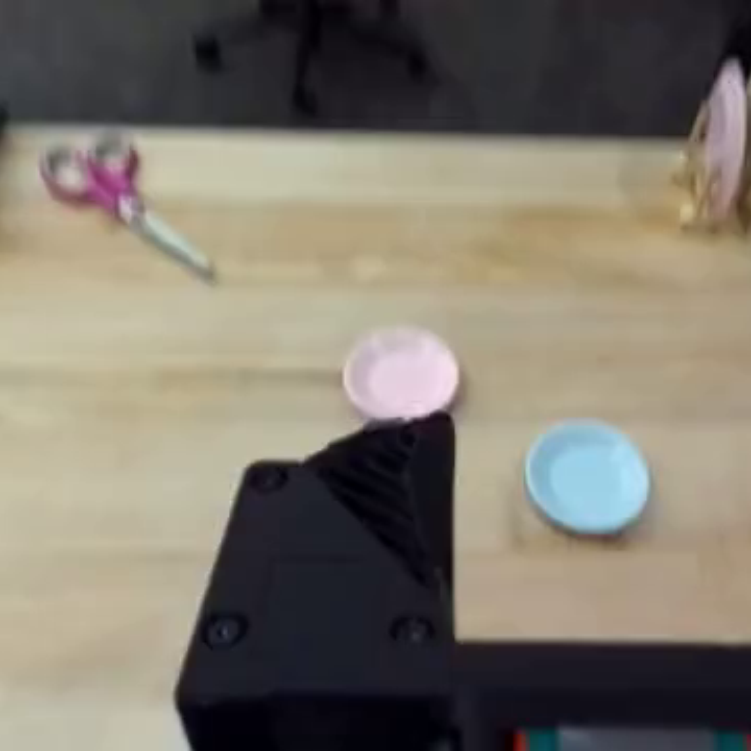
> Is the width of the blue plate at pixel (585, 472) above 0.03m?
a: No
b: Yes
b
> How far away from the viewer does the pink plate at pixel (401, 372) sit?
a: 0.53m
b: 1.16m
a
